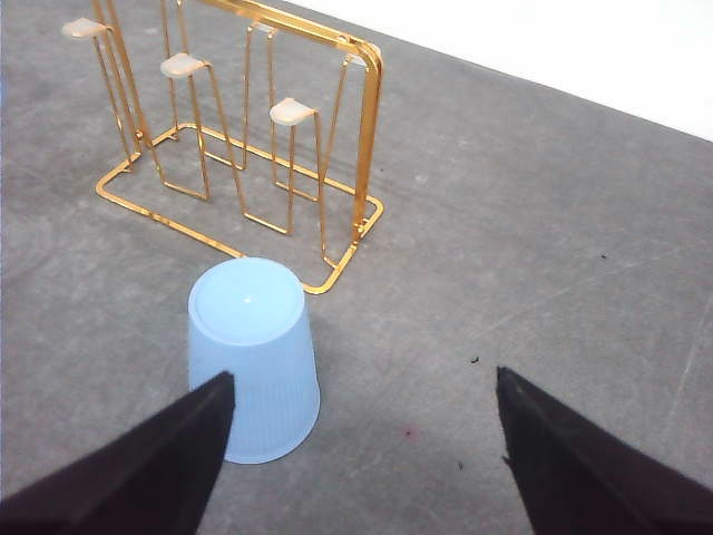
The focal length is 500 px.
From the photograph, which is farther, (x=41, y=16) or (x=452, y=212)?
(x=41, y=16)

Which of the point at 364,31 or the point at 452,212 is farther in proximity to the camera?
the point at 364,31

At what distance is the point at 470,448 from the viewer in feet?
1.073

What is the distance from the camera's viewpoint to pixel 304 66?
0.625 meters

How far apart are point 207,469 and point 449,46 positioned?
0.693 meters

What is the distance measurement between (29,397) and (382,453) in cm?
22.2

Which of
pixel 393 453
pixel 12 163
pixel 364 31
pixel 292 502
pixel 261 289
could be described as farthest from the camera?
pixel 364 31

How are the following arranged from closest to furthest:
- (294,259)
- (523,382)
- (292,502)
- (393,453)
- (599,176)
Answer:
1. (523,382)
2. (292,502)
3. (393,453)
4. (294,259)
5. (599,176)

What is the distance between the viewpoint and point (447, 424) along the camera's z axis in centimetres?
33.6

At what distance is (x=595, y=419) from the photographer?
0.352m

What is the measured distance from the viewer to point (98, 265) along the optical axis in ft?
1.268

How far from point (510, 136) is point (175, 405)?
1.791 feet

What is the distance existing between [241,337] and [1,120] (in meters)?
0.420

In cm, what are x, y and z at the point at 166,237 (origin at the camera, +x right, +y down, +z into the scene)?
(-16.3, -2.3, 41.3)

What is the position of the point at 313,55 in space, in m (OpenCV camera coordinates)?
(-0.067, -0.270, 0.647)

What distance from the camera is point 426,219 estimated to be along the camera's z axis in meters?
0.468

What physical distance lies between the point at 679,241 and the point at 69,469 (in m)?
0.542

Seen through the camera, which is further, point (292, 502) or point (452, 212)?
point (452, 212)

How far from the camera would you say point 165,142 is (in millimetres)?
494

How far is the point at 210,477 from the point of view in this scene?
0.352 ft

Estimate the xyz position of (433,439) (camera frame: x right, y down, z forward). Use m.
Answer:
(0.044, 0.113, 0.328)

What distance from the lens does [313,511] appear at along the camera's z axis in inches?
11.44

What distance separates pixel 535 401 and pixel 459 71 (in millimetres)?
634
